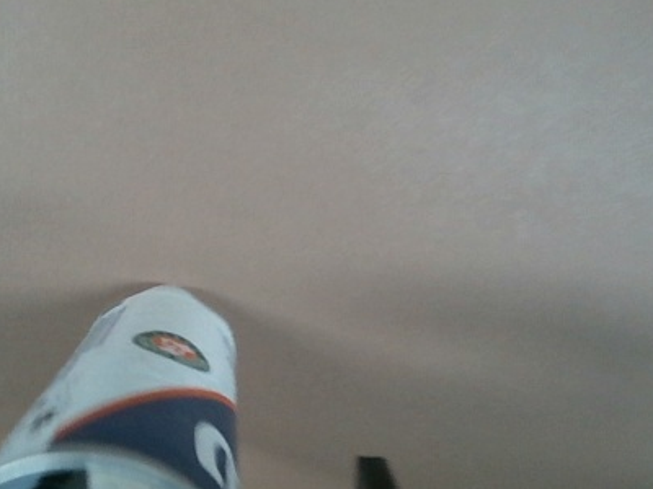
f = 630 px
Is the can at (142, 475) nearer to the point the photo was taken from than point (80, 155)? It may not be in the frame, in which case answer "NOT_FOUND".
yes
camera distance: point (131, 4) less than point (185, 331)?
no
How far is point (435, 26) from where the picture was taken? Tell me briefly.
The camera sees point (435, 26) at a depth of 34.1 cm.
